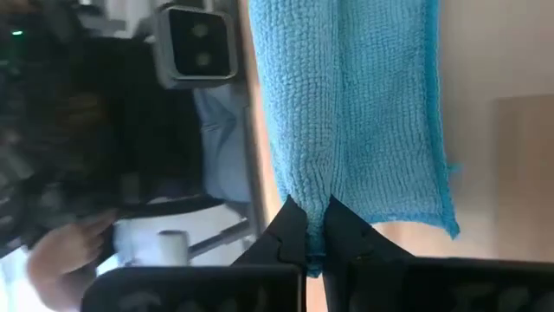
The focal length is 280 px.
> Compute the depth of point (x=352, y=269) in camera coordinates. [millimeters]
Measured from the camera, point (x=352, y=269) is 65 mm away.
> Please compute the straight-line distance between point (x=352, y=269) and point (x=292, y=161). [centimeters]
The direct distance between point (x=352, y=269) and point (x=292, y=161) works out to 4.3 cm.
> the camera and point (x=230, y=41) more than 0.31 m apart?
no
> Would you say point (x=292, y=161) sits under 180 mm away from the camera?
yes
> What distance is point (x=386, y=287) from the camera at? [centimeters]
The camera sees point (x=386, y=287) at a depth of 5.0 cm.
